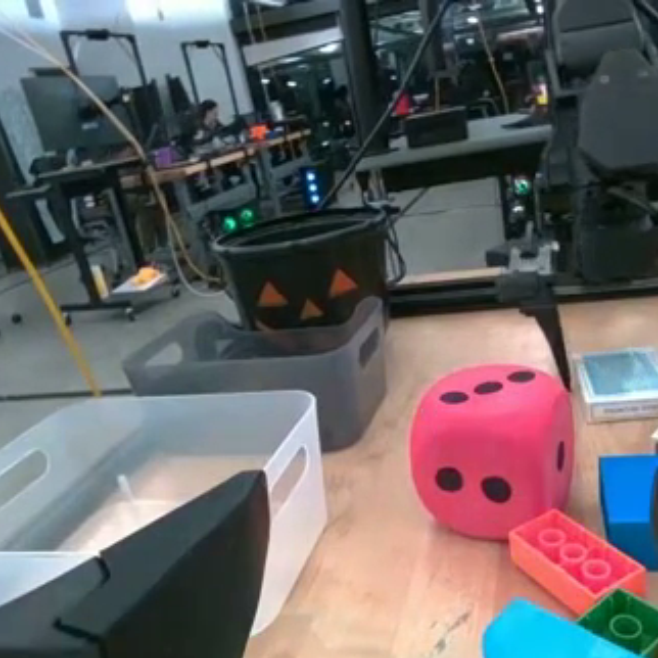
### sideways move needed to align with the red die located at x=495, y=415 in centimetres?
Right by 4.3 centimeters.

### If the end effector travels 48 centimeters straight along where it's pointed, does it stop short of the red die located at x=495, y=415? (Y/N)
N.

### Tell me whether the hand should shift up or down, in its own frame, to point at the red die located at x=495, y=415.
Down.

